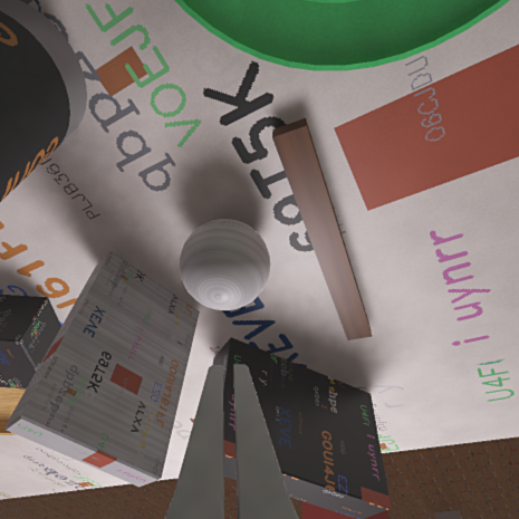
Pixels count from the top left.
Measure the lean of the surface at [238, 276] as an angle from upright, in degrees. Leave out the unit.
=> 54
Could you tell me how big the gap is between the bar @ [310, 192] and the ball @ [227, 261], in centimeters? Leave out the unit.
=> 1.8
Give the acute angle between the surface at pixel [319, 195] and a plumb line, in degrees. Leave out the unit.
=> 90
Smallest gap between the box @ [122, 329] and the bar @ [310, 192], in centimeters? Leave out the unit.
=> 7.1
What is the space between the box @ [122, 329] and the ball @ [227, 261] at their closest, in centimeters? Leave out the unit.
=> 3.1
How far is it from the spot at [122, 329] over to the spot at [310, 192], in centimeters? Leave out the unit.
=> 10.0
